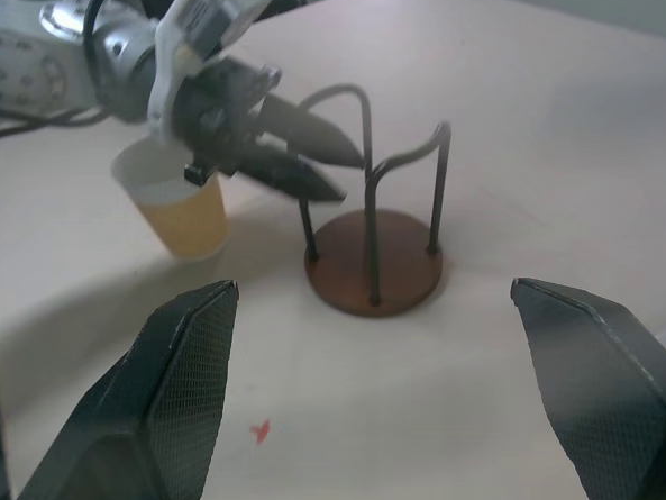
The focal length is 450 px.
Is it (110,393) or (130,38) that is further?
(130,38)

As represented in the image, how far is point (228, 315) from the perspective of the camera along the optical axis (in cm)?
9.6

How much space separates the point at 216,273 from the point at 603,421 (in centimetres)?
30.6

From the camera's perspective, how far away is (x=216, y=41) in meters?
0.213

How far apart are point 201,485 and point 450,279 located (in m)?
0.266

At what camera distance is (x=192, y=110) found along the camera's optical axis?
0.241 meters

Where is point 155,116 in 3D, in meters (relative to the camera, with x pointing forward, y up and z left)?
(0.245, 0.074, 0.098)

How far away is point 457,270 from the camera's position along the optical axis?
323mm

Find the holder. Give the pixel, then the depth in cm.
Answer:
[374, 276], 29.2 cm

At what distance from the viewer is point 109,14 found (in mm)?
250

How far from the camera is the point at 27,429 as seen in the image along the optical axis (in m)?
0.274

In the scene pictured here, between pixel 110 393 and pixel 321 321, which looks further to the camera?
pixel 321 321

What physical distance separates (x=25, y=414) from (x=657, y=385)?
340 mm

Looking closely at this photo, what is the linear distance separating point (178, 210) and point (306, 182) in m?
0.106

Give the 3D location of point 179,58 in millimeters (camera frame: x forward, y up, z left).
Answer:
(226, 98, 79)

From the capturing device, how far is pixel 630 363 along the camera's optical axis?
0.213 feet

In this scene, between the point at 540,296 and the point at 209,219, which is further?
the point at 209,219

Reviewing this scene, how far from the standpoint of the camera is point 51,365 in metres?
0.305
